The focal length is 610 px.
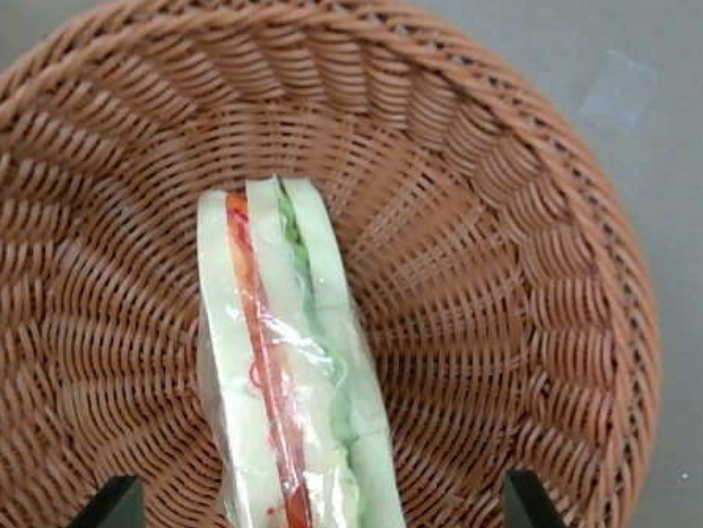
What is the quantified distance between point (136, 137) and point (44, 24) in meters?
0.071

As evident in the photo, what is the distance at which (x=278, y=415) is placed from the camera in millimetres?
183

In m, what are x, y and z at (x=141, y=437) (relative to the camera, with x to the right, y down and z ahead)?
(-0.096, 0.079, 0.282)

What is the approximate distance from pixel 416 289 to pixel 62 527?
0.621 feet

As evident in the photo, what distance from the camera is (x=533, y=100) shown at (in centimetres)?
20.5

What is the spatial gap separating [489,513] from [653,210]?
0.496 feet

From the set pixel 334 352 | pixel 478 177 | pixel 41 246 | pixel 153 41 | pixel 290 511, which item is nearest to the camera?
pixel 290 511

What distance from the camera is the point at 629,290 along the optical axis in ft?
0.700

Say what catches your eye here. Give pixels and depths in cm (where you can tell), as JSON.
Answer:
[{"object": "clear-wrapped sandwich", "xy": [297, 374]}, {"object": "round reddish-brown basket", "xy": [46, 264], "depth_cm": 27.6}]

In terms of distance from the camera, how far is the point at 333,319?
0.205m

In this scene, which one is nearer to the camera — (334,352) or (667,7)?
(334,352)

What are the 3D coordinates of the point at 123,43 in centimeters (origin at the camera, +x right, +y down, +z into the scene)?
(-8.0, -7.8, 21.5)

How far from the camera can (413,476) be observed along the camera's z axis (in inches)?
10.83

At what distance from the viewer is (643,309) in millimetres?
212

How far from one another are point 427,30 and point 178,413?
0.194m

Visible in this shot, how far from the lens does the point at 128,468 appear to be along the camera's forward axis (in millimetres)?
286

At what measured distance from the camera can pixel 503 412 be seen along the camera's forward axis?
0.879 feet

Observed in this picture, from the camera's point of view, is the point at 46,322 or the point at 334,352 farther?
the point at 46,322
